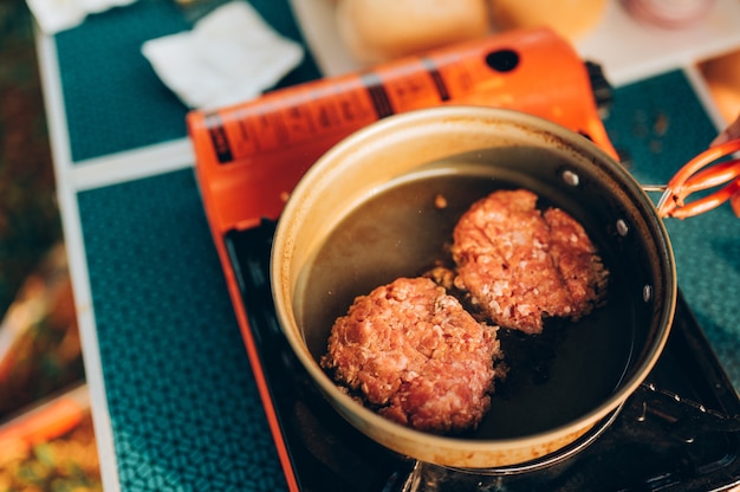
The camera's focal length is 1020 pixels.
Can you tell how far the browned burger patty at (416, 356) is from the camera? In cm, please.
Approximately 48.7 cm.
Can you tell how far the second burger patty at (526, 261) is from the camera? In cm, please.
Approximately 51.8 cm.
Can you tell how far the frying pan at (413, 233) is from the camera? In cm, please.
Approximately 53.9 cm.
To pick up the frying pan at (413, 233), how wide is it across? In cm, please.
Approximately 20.0 cm.
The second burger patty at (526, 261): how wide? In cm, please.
Approximately 8.2 cm.
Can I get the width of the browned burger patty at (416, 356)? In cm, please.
Approximately 8.2 cm.
